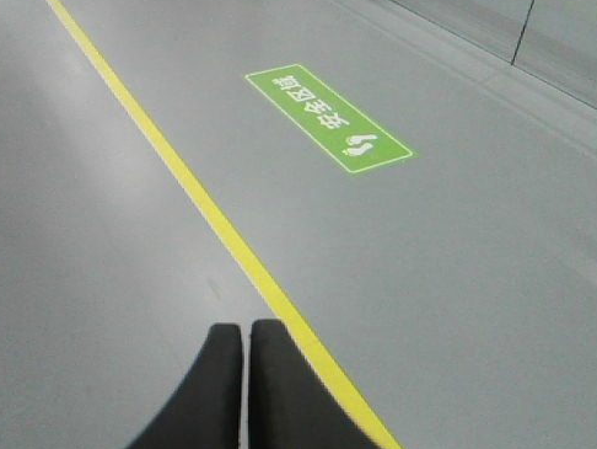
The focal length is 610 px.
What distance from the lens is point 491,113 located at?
7.398 ft

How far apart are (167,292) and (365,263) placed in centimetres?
50.7

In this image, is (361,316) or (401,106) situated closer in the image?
(361,316)

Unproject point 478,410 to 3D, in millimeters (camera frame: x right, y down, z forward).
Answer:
(359, 373, 1272)

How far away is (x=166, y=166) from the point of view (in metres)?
1.829

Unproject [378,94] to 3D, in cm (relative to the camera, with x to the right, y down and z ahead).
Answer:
(30.1, -49.1, 230.7)

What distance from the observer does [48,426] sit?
1.142m

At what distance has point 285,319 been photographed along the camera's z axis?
140.6 centimetres

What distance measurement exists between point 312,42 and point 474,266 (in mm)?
1415

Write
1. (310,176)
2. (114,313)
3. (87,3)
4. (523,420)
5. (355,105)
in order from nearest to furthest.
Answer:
(523,420) < (114,313) < (310,176) < (355,105) < (87,3)

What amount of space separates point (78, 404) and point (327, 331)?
55.3 centimetres

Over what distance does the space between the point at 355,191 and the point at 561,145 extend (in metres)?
0.792

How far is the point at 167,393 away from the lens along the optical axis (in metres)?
1.223

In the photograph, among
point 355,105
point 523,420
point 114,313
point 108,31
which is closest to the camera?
point 523,420

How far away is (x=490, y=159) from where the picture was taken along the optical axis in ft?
6.621

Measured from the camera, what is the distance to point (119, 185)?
1.738m

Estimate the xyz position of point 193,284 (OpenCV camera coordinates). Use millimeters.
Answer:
(-255, 147, 1462)

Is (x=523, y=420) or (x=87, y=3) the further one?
(x=87, y=3)

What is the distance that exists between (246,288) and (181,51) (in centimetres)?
137.3

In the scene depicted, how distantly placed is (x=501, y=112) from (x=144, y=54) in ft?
4.570

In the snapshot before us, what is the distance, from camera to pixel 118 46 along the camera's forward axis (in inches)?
96.61

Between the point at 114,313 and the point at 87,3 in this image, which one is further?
the point at 87,3

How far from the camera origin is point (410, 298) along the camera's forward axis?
1.495m
